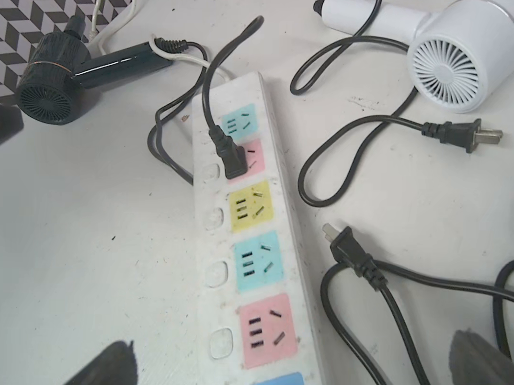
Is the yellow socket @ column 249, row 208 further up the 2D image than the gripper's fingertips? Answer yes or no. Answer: Yes
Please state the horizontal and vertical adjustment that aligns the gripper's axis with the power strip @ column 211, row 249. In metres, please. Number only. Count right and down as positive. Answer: [-0.050, 0.066]
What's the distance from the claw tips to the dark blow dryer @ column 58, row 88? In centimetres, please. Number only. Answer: 43.9
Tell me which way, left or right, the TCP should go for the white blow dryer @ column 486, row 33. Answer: right
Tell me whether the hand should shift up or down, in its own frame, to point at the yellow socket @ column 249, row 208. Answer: down
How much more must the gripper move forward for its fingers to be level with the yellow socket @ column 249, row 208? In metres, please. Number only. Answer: 0.141
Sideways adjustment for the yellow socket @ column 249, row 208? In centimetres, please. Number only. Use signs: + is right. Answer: -2.2
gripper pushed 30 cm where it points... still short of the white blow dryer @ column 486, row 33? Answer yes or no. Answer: No
